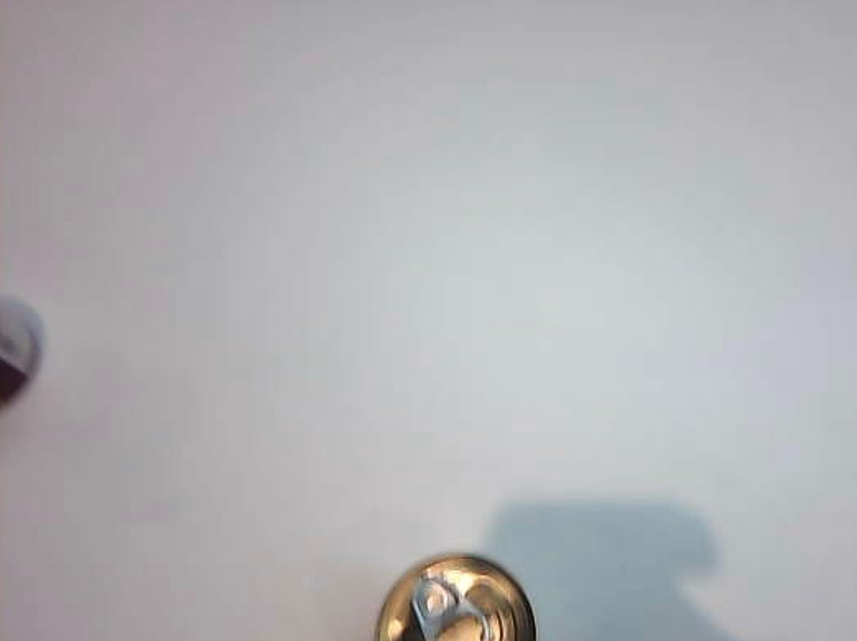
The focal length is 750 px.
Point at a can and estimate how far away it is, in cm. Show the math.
Location: (454, 627)
Endpoints: (375, 637), (535, 637)
Size in pixels = 535 − 375 = 160 px
Real size ≈ 5.4 cm
Depth = focal length × real size / size in pixels = 750 × 5.4 / 160 = 25.3 cm
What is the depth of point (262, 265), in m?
0.345
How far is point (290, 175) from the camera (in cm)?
36.3
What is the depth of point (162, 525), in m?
0.304
